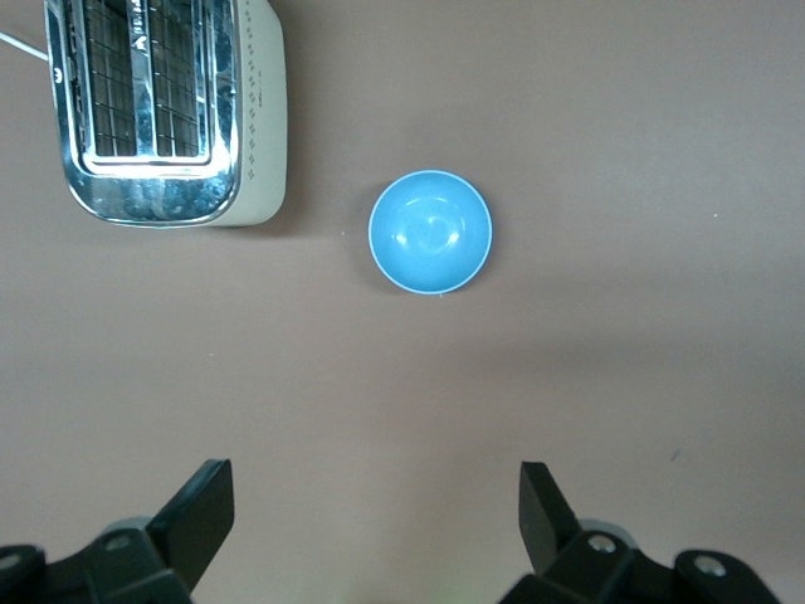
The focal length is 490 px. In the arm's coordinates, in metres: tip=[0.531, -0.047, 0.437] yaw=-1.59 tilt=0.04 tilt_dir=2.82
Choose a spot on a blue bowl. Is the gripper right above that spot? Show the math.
Blue bowl: pixel (432, 220)
Going straight down, the gripper lands at: (402, 314)
Offset right in the picture: about 0.036 m
Offset up in the picture: about 0.109 m
Picture right, in the arm's axes = (cos(yaw), sin(yaw)) = (cos(-1.59), sin(-1.59)) = (-0.019, -1.000)
Picture up, in the arm's axes = (-sin(yaw), cos(yaw)) = (1.000, -0.019)
Move = offset right * picture right + offset up * picture up = 0.036 * (-0.019, -1.000) + 0.109 * (1.000, -0.019) = (0.108, -0.038) m
Target = tip + move = (0.531, -0.047) + (0.108, -0.038) = (0.639, -0.085) m
Length of the move = sqrt(0.108^2 + (-0.038)^2) = 0.114 m
Lined up (within 0.02 m)? 0.114 >= 0.02, so no
